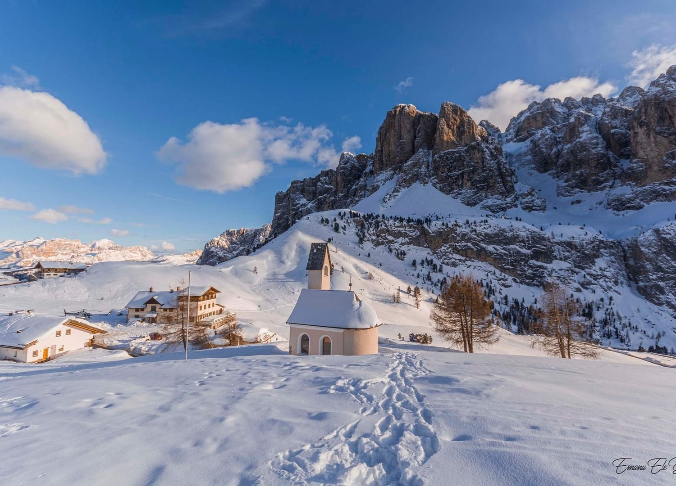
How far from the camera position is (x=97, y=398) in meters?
8.27

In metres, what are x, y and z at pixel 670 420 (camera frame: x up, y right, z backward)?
(-3.76, 7.01, -5.99)

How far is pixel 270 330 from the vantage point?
39.9m

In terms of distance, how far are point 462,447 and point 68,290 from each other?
7587 cm

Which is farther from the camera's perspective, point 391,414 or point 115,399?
point 115,399

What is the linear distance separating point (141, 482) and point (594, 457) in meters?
6.94

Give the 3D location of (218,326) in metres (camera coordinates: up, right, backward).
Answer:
(-12.21, -17.41, -41.50)

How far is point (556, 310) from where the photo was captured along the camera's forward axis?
2498cm

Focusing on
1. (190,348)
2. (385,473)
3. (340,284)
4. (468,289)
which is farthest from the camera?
(340,284)

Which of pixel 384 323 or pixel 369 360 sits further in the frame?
pixel 384 323

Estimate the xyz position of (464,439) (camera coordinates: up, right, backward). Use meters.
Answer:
(-3.69, 2.37, -5.32)

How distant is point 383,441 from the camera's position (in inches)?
217

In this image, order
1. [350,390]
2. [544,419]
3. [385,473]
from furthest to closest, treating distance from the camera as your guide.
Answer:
[350,390]
[544,419]
[385,473]

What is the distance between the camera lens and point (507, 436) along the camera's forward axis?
17.3ft

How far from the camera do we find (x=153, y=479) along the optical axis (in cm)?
426

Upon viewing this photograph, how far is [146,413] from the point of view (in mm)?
6945

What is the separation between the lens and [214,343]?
33.6 m

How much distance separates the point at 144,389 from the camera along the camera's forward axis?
30.5 feet

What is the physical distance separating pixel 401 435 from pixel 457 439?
1.07m

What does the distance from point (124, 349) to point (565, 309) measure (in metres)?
45.1

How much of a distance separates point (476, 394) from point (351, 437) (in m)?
4.12

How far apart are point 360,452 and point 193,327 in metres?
33.6

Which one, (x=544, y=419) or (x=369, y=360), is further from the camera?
(x=369, y=360)
